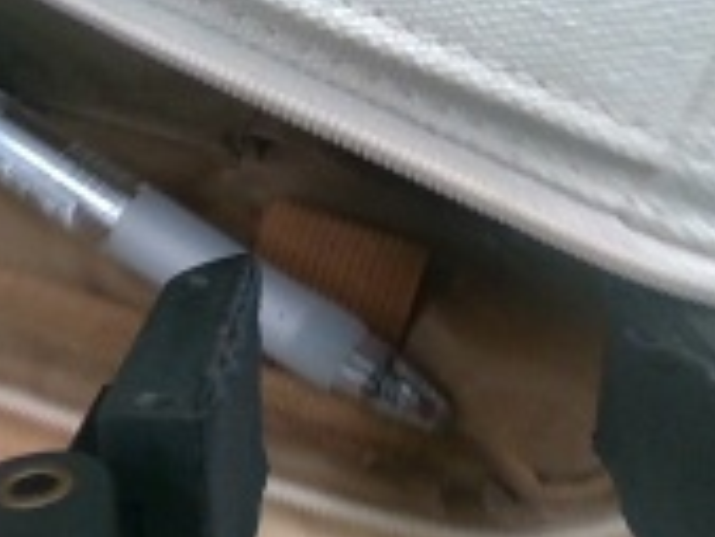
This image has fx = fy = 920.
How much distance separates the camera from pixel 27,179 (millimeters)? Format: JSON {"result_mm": 133}
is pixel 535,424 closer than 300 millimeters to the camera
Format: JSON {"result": true}
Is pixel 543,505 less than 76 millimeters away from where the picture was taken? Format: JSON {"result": false}
